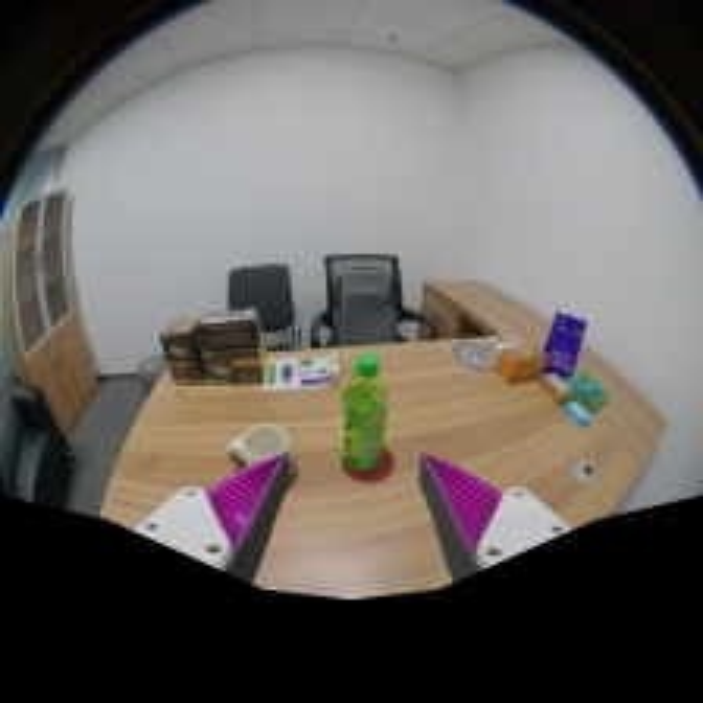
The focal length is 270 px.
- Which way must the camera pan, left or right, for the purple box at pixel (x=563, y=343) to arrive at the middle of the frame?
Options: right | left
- right
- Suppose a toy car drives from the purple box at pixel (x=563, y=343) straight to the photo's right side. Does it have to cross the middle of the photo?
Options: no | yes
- no
